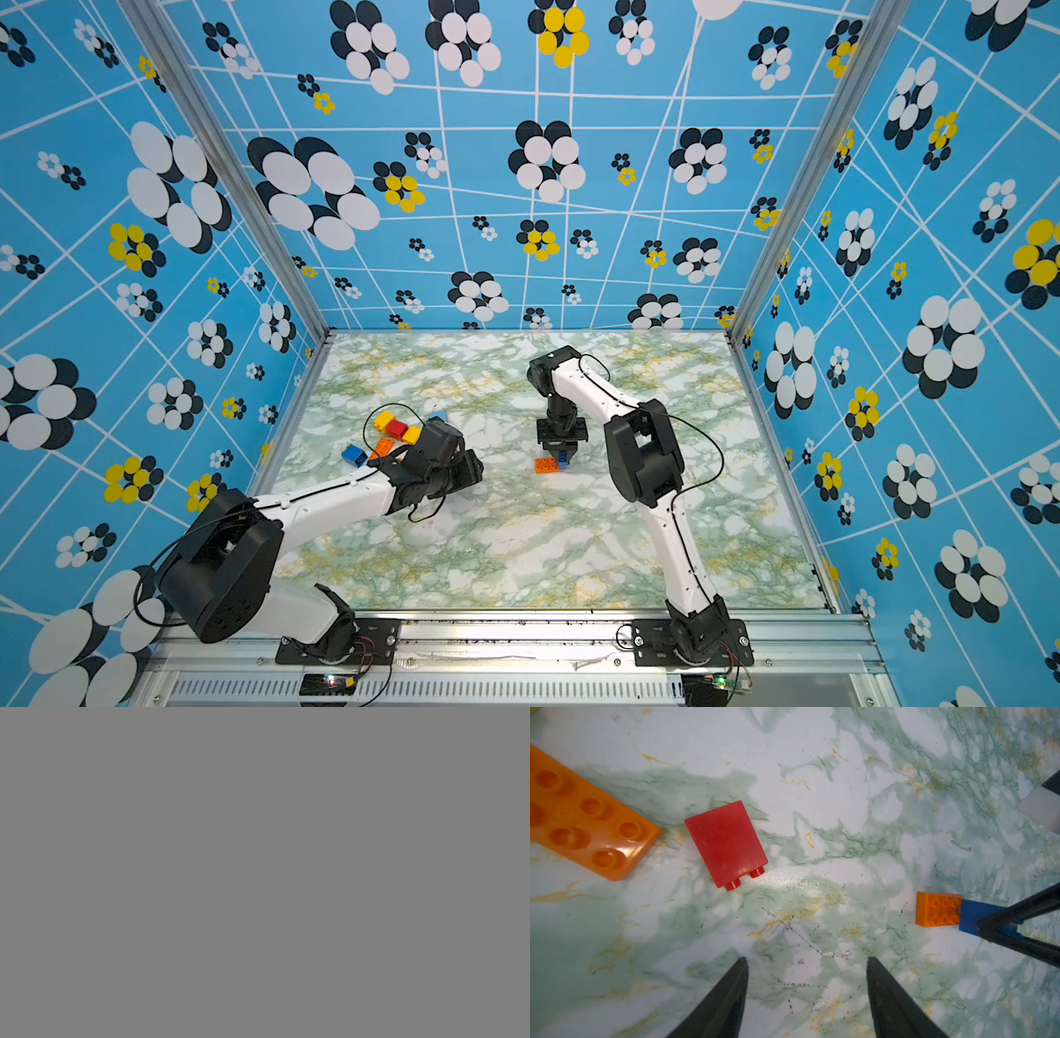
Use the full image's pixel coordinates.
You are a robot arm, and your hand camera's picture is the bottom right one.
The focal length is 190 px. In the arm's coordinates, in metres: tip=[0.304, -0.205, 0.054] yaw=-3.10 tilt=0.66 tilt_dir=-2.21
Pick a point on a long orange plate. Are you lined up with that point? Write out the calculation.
Long orange plate: at (584, 822)
Where the gripper would land if lowered straight down: (777, 939)
Offset right in the picture: about -0.096 m
Offset up in the picture: about 0.067 m
Picture right, in the arm's axes = (cos(yaw), sin(yaw)) = (cos(-3.10), sin(-3.10)) = (-0.999, -0.042)
Picture up, in the arm's axes = (-sin(yaw), cos(yaw)) = (0.042, -0.999)
Move = offset right * picture right + offset up * picture up = -0.096 * (-0.999, -0.042) + 0.067 * (0.042, -0.999) = (0.099, -0.063) m
Goal = tip + move = (0.304, -0.205) + (0.099, -0.063) = (0.403, -0.268) m
Length of the move = sqrt(0.099^2 + (-0.063)^2) = 0.117 m
Lined up (within 0.02 m)? 0.117 >= 0.02, so no
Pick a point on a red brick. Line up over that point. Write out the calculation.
Red brick: at (726, 844)
Where the gripper would land if lowered straight down: (777, 939)
Offset right in the picture: about -0.036 m
Offset up in the picture: about 0.061 m
Picture right, in the arm's axes = (cos(yaw), sin(yaw)) = (cos(-3.10), sin(-3.10)) = (-0.999, -0.042)
Picture up, in the arm's axes = (-sin(yaw), cos(yaw)) = (0.042, -0.999)
Move = offset right * picture right + offset up * picture up = -0.036 * (-0.999, -0.042) + 0.061 * (0.042, -0.999) = (0.039, -0.059) m
Goal = tip + move = (0.304, -0.205) + (0.039, -0.059) = (0.343, -0.264) m
Length of the move = sqrt(0.039^2 + (-0.059)^2) = 0.071 m
Lined up before the move (within 0.02 m)? 0.071 >= 0.02, so no
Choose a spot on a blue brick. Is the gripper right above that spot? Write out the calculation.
Blue brick: at (978, 917)
Where the gripper would land if lowered straight down: (777, 939)
Offset right in the picture: about 0.196 m
Offset up in the picture: about 0.001 m
Picture right, in the arm's axes = (cos(yaw), sin(yaw)) = (cos(-3.10), sin(-3.10)) = (-0.999, -0.042)
Picture up, in the arm's axes = (-sin(yaw), cos(yaw)) = (0.042, -0.999)
Move = offset right * picture right + offset up * picture up = 0.196 * (-0.999, -0.042) + 0.001 * (0.042, -0.999) = (-0.196, -0.009) m
Goal = tip + move = (0.304, -0.205) + (-0.196, -0.009) = (0.108, -0.214) m
Length of the move = sqrt((-0.196)^2 + (-0.009)^2) = 0.196 m
Lined up (within 0.02 m)? 0.196 >= 0.02, so no
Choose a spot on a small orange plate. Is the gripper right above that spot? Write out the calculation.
Small orange plate: at (938, 908)
Where the gripper would land if lowered straight down: (777, 939)
Offset right in the picture: about 0.164 m
Offset up in the picture: about 0.008 m
Picture right, in the arm's axes = (cos(yaw), sin(yaw)) = (cos(-3.10), sin(-3.10)) = (-0.999, -0.042)
Picture up, in the arm's axes = (-sin(yaw), cos(yaw)) = (0.042, -0.999)
Move = offset right * picture right + offset up * picture up = 0.164 * (-0.999, -0.042) + 0.008 * (0.042, -0.999) = (-0.164, -0.015) m
Goal = tip + move = (0.304, -0.205) + (-0.164, -0.015) = (0.140, -0.220) m
Length of the move = sqrt((-0.164)^2 + (-0.015)^2) = 0.165 m
Lined up (within 0.02 m)? 0.165 >= 0.02, so no
